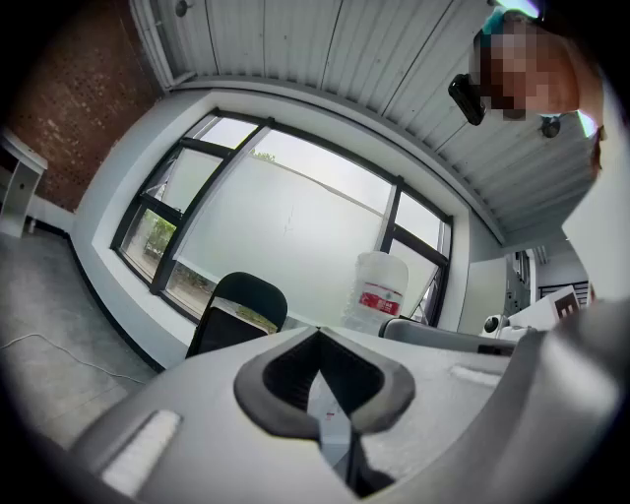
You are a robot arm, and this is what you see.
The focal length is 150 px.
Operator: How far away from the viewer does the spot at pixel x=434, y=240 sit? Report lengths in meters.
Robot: 1.531 m
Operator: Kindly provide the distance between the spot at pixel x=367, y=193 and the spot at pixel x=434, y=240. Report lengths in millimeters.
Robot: 1033 mm
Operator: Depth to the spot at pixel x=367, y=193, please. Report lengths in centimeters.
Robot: 142.8 cm
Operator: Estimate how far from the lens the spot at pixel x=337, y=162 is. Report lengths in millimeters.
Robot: 1447 mm
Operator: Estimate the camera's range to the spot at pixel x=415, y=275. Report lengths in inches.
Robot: 55.8 in
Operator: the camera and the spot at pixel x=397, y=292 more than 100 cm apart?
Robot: No
